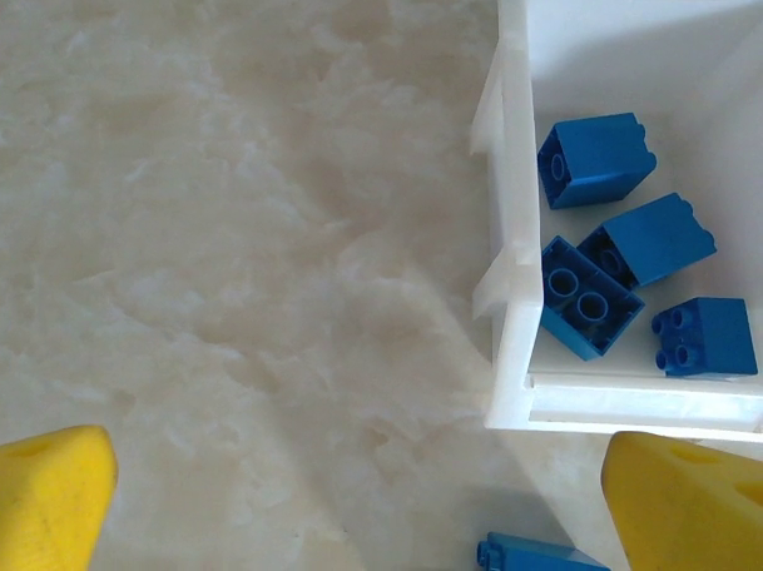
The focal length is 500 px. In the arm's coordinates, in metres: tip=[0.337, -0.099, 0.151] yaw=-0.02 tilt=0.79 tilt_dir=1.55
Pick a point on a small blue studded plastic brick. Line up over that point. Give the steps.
Small blue studded plastic brick: at (500, 552)
Going straight down, the gripper lands at: (357, 450)
Gap right in the picture ≈ 0.055 m
Gap up in the picture ≈ -0.037 m
Picture right, in the arm's axes = (cos(yaw), sin(yaw)) = (cos(-0.02), sin(-0.02)) = (1.000, -0.020)
Picture up, in the arm's axes = (-sin(yaw), cos(yaw)) = (0.020, 1.000)
Move = gap right * picture right + gap up * picture up = 0.055 * (1.000, -0.020) + (-0.037) * (0.020, 1.000) = (0.054, -0.038) m
New position = tip + move = (0.337, -0.099) + (0.054, -0.038) = (0.391, -0.137) m
Distance to move = sqrt(0.054^2 + (-0.038)^2) = 0.066 m
Already lined up (within 0.02 m)? 0.066 >= 0.02, so no
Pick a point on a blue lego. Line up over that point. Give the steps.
Blue lego: at (596, 158)
Going straight down, the gripper lands at: (357, 450)
Gap right in the picture ≈ 0.110 m
Gap up in the picture ≈ 0.127 m
Picture right, in the arm's axes = (cos(yaw), sin(yaw)) = (cos(-0.02), sin(-0.02)) = (1.000, -0.020)
Picture up, in the arm's axes = (-sin(yaw), cos(yaw)) = (0.020, 1.000)
Move = gap right * picture right + gap up * picture up = 0.110 * (1.000, -0.020) + 0.127 * (0.020, 1.000) = (0.113, 0.125) m
New position = tip + move = (0.337, -0.099) + (0.113, 0.125) = (0.450, 0.026) m
Distance to move = sqrt(0.113^2 + 0.125^2) = 0.169 m
Already lined up (within 0.02 m)? 0.169 >= 0.02, so no
